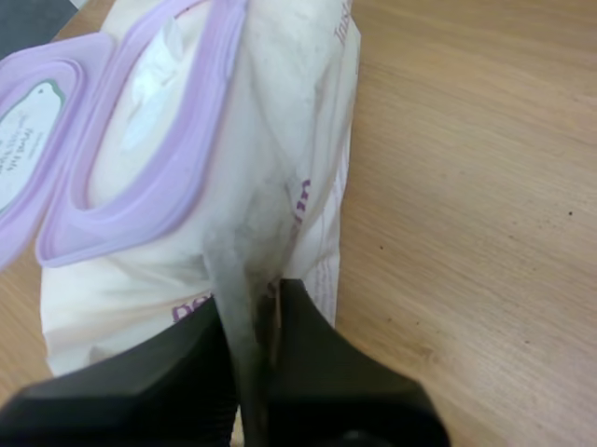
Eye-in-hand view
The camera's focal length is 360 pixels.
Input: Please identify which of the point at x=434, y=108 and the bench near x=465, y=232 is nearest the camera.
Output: the bench near x=465, y=232
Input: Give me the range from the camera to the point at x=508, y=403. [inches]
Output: 5.2 inches
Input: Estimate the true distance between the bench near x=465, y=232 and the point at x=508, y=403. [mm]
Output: 68 millimeters
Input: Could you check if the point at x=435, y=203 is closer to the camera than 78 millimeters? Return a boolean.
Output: false
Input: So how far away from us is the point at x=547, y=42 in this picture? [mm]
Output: 179 millimeters
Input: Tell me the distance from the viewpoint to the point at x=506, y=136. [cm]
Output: 16.7 centimeters
